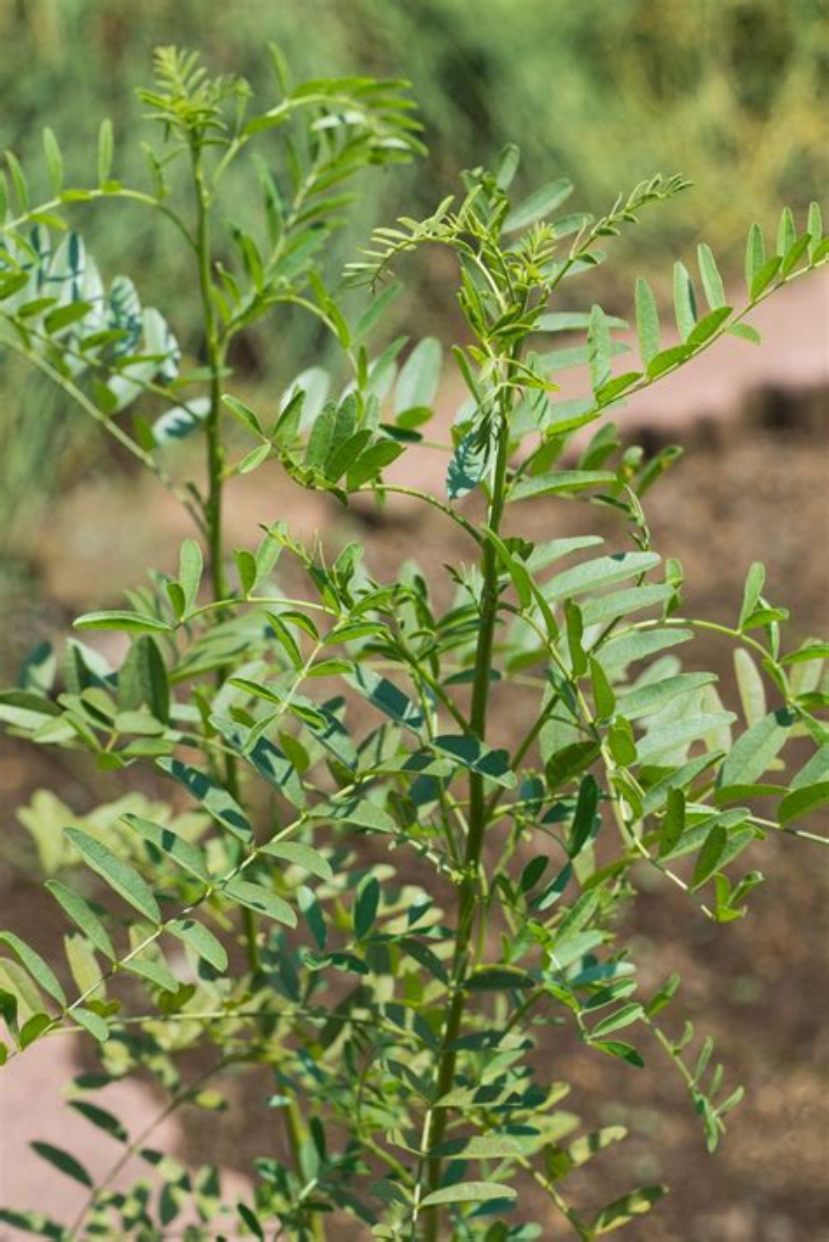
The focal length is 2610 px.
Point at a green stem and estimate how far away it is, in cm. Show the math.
Position in the image: (214, 469)
Edges: (200, 147), (256, 973)
Size in the image = sqrt((256 - 200)^2 + (973 - 147)^2) = 828 px
Real size: about 24.8 cm
Depth = focal length * real size / size in the image = 2610 * 24.8 / 828 = 78.2 cm
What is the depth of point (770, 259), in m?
0.67
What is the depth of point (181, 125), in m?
0.76
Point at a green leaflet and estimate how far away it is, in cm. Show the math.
Position in the image: (599, 574)
Edges: (544, 592), (658, 557)
Size in the image = sqrt((658 - 544)^2 + (592 - 557)^2) = 119 px
Real size: about 3.1 cm
Depth = focal length * real size / size in the image = 2610 * 3.1 / 119 = 68.0 cm
